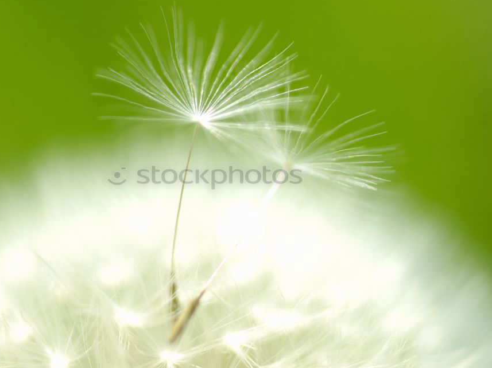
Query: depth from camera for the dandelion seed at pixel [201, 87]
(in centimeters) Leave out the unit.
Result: 5.8
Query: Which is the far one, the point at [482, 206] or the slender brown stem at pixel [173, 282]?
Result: point at [482, 206]
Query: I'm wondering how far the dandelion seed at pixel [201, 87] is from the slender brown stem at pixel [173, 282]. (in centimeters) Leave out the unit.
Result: 1.1
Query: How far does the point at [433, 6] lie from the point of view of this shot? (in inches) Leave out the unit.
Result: 3.3
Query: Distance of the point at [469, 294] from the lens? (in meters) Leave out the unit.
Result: 0.066
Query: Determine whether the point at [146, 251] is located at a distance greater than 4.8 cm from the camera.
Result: yep
